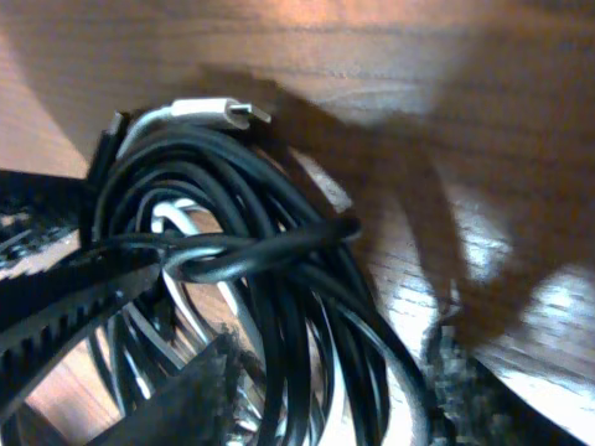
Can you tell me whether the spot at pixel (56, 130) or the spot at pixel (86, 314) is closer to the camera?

the spot at pixel (86, 314)

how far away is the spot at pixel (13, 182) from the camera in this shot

12.0cm

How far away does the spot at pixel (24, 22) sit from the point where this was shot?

14.7cm

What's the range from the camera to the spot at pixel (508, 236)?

7.4cm

